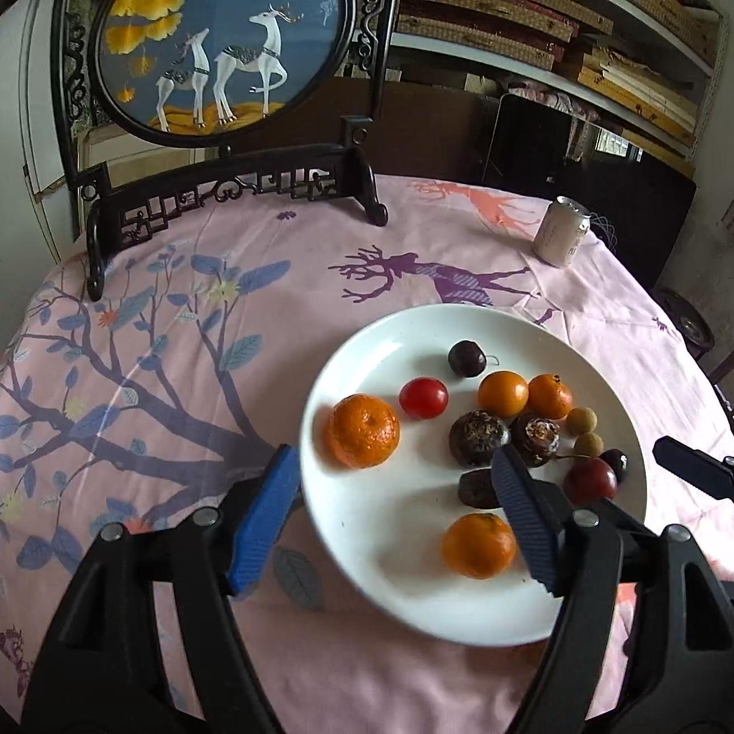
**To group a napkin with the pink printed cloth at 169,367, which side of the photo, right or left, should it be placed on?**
left

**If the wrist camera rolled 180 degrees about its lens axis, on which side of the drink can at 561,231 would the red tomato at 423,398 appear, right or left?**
right

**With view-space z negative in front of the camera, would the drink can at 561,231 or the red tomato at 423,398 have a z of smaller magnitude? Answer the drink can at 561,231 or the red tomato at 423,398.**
the red tomato

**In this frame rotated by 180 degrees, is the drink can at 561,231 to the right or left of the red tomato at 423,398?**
left

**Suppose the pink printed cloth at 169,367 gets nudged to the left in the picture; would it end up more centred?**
no

